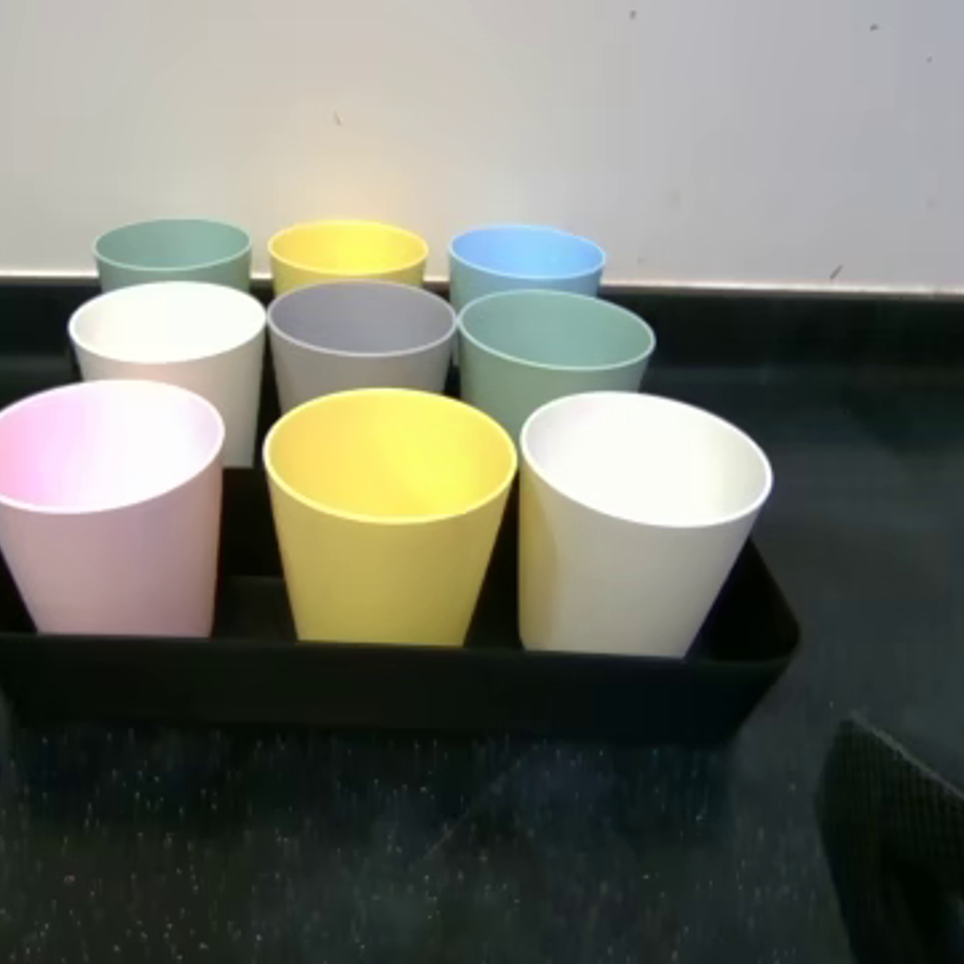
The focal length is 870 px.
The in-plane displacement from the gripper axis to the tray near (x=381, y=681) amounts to 0.3 cm to the left and 9.7 cm down.
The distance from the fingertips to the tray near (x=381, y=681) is 16.9 cm.
